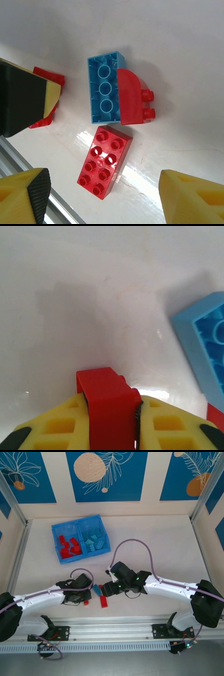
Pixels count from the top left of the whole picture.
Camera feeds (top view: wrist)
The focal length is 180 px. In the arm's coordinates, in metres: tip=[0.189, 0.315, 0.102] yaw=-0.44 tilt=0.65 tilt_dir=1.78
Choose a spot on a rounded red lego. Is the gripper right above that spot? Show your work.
Rounded red lego: pixel (132, 98)
Spot straight below the gripper: (142, 150)
Gap right in the picture ≈ -0.001 m
Gap up in the picture ≈ 0.047 m
Picture right, in the arm's axes = (cos(yaw), sin(yaw)) = (cos(-0.44), sin(-0.44)) = (0.905, -0.426)
Picture up, in the arm's axes = (-sin(yaw), cos(yaw)) = (0.426, 0.905)
Move = gap right × picture right + gap up × picture up = -0.001 × (0.905, -0.426) + 0.047 × (0.426, 0.905) = (0.019, 0.043) m
Goal = tip + move = (0.189, 0.315) + (0.019, 0.043) = (0.208, 0.358) m
Distance to move = √(0.019² + 0.043²) = 0.047 m
Lined up (within 0.02 m)? 0.047 ≥ 0.02, so no
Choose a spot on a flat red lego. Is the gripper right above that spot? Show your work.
Flat red lego: pixel (104, 161)
Spot straight below the gripper: (142, 150)
Gap right in the picture ≈ -0.030 m
Gap up in the picture ≈ -0.009 m
Picture right, in the arm's axes = (cos(yaw), sin(yaw)) = (cos(-0.44), sin(-0.44)) = (0.905, -0.426)
Picture up, in the arm's axes = (-sin(yaw), cos(yaw)) = (0.426, 0.905)
Move = gap right × picture right + gap up × picture up = -0.030 × (0.905, -0.426) + (-0.009) × (0.426, 0.905) = (-0.031, 0.005) m
Goal = tip + move = (0.189, 0.315) + (-0.031, 0.005) = (0.158, 0.320) m
Distance to move = √((-0.031)² + 0.005²) = 0.031 m
Lined up (within 0.02 m)? 0.031 ≥ 0.02, so no
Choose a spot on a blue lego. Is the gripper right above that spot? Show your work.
Blue lego: pixel (104, 87)
Spot straight below the gripper: (142, 150)
Gap right in the picture ≈ -0.031 m
Gap up in the picture ≈ 0.061 m
Picture right, in the arm's axes = (cos(yaw), sin(yaw)) = (cos(-0.44), sin(-0.44)) = (0.905, -0.426)
Picture up, in the arm's axes = (-sin(yaw), cos(yaw)) = (0.426, 0.905)
Move = gap right × picture right + gap up × picture up = -0.031 × (0.905, -0.426) + 0.061 × (0.426, 0.905) = (-0.002, 0.068) m
Goal = tip + move = (0.189, 0.315) + (-0.002, 0.068) = (0.187, 0.383) m
Distance to move = √((-0.002)² + 0.068²) = 0.068 m
Lined up (within 0.02 m)? 0.068 ≥ 0.02, so no
